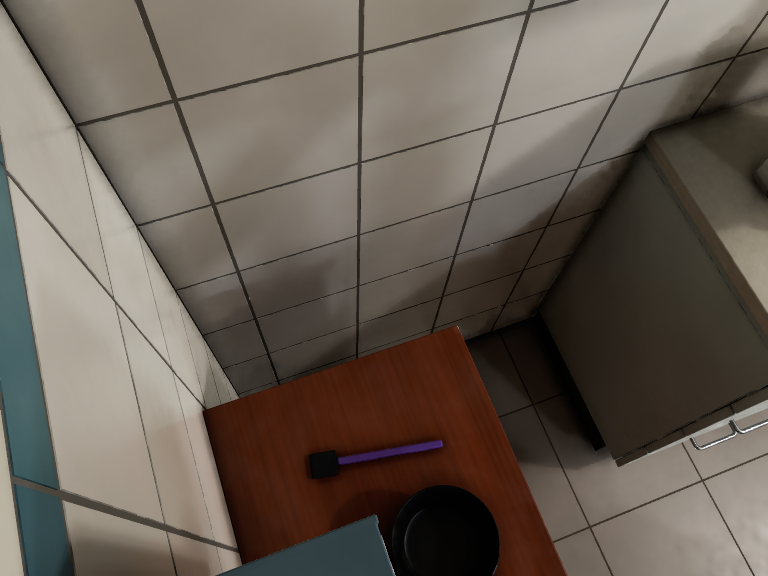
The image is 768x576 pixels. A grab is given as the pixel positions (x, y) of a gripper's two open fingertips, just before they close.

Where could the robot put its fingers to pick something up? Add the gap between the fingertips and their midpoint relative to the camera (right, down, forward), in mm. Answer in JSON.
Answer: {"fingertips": [[374, 444], [378, 468]], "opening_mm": 32, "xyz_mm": [-10, 220, 868]}

